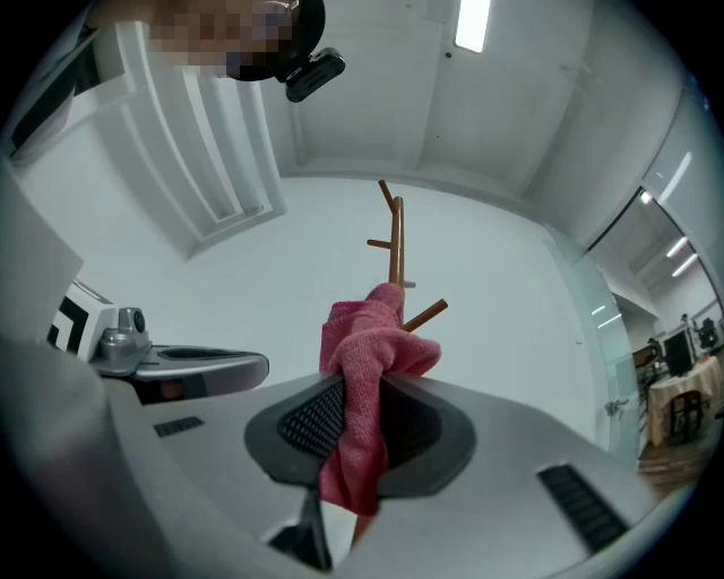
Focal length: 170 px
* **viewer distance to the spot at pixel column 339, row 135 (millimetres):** 1375
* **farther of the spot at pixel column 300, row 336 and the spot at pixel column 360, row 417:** spot at pixel column 300, row 336
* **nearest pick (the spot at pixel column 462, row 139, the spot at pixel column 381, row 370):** spot at pixel column 381, row 370
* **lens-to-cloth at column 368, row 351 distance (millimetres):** 100
